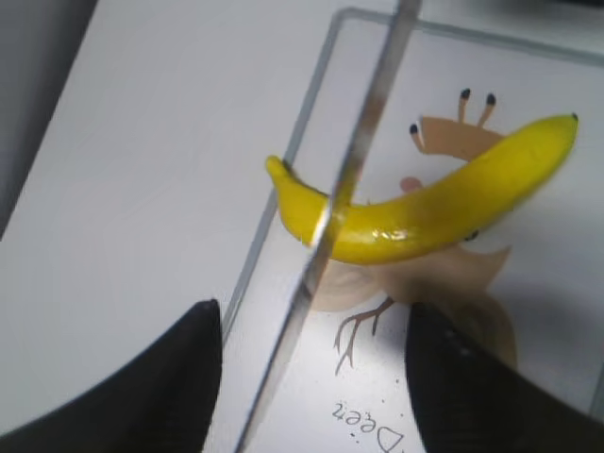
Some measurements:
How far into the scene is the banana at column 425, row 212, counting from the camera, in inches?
Its depth is about 10.1 in.
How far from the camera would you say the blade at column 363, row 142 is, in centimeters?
I'd estimate 30.8 cm.
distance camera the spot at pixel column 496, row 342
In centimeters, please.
The depth is 26.8 cm.
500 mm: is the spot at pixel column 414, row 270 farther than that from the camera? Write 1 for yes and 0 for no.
0
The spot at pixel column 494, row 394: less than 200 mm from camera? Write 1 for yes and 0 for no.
1
